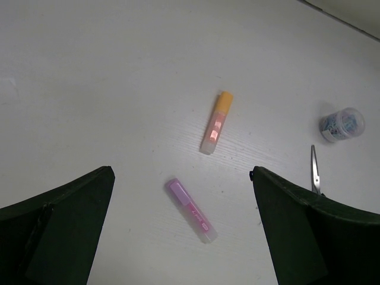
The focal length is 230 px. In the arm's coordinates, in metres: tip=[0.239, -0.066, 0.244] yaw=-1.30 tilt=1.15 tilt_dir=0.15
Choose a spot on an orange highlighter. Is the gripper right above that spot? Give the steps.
Orange highlighter: pixel (216, 121)
Spot straight below the gripper: (153, 190)
Error right in the picture ≈ 0.106 m
Error up in the picture ≈ 0.119 m
Picture right, in the arm's axes = (cos(yaw), sin(yaw)) = (cos(-1.30), sin(-1.30)) = (0.267, -0.964)
Picture up, in the arm's axes = (-sin(yaw), cos(yaw)) = (0.964, 0.267)
Move = error right × picture right + error up × picture up = 0.106 × (0.267, -0.964) + 0.119 × (0.964, 0.267) = (0.143, -0.070) m
Target = tip + move = (0.239, -0.066) + (0.143, -0.070) = (0.382, -0.136) m
Distance to move = √(0.143² + (-0.070)²) = 0.159 m
Lined up (within 0.02 m)? 0.159 ≥ 0.02, so no
